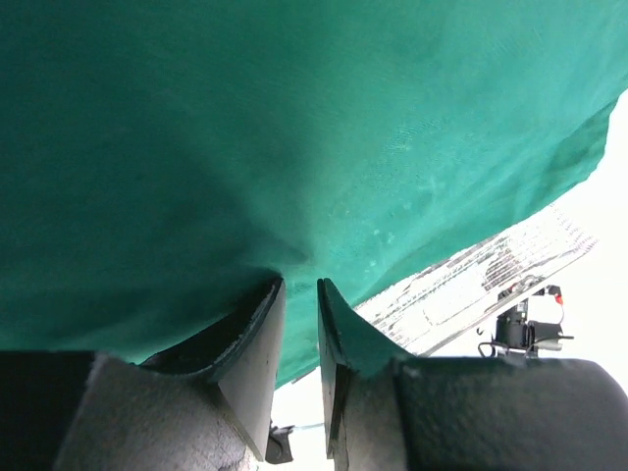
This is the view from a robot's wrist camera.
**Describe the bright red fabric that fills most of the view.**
The fabric filling most of the view is green, not red.

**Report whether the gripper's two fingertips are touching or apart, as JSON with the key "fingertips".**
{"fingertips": "apart"}

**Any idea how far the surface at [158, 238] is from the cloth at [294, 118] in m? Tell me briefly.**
Approximately 0.045 m.

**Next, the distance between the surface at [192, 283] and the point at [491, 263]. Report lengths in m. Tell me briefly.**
Around 0.271 m.

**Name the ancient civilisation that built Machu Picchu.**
Machu Picchu was built by the Inca.

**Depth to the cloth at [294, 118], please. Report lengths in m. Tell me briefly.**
It's roughly 0.089 m from the lens.

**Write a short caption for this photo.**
Wrist-camera view of a robot workspace

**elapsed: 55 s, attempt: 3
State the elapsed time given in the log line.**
The elapsed time is 55 seconds.

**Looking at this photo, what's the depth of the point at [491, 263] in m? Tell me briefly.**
The point at [491, 263] sits about 0.315 m away.

